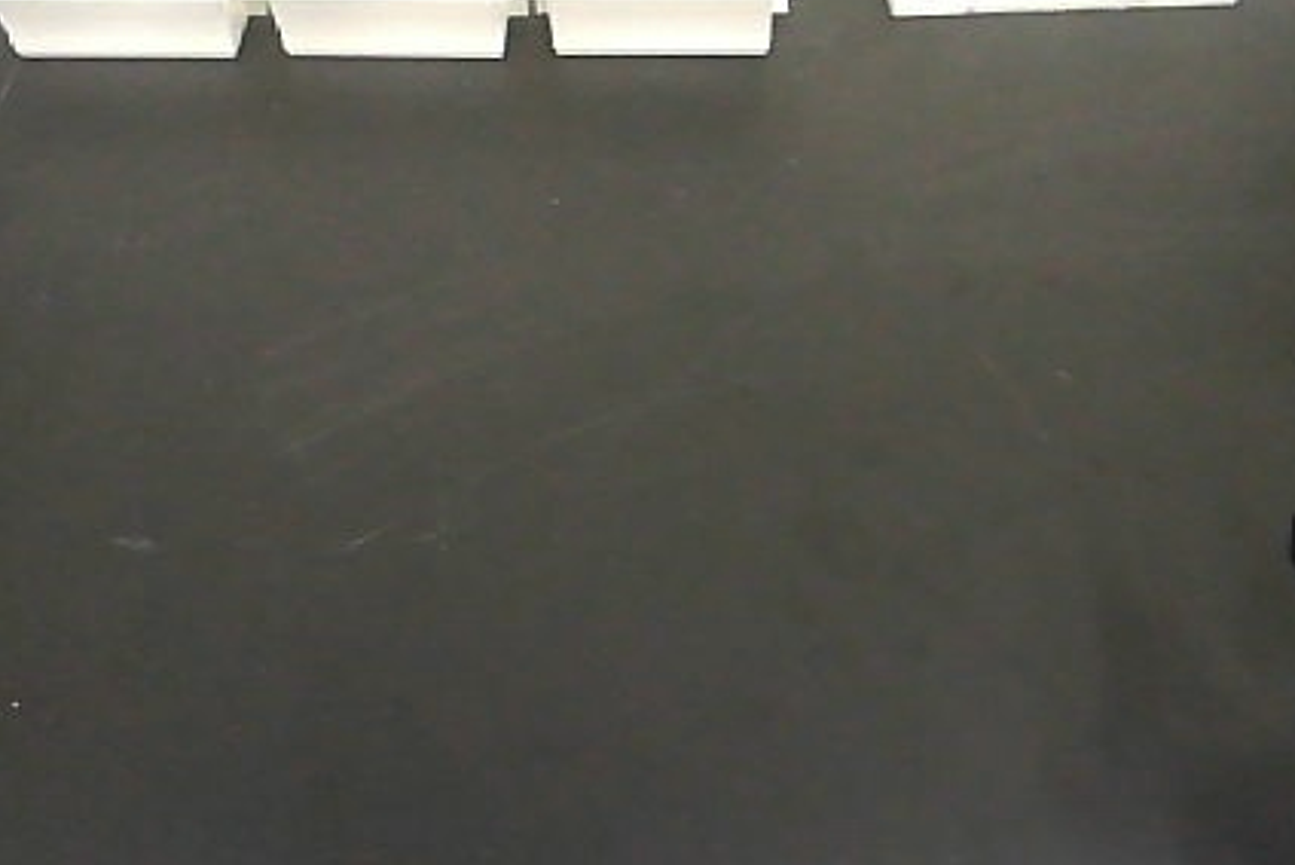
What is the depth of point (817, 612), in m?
0.642
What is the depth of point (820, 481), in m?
0.690
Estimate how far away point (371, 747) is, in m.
0.596
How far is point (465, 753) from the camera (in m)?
0.594
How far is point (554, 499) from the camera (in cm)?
67.9
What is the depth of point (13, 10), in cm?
86.4
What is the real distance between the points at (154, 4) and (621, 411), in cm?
39.3
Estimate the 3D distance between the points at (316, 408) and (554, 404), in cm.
11.3
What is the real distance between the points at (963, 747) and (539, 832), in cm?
17.0
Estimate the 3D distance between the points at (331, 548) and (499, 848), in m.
0.168
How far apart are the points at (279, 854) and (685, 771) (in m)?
0.157
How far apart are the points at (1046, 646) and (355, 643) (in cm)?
28.8
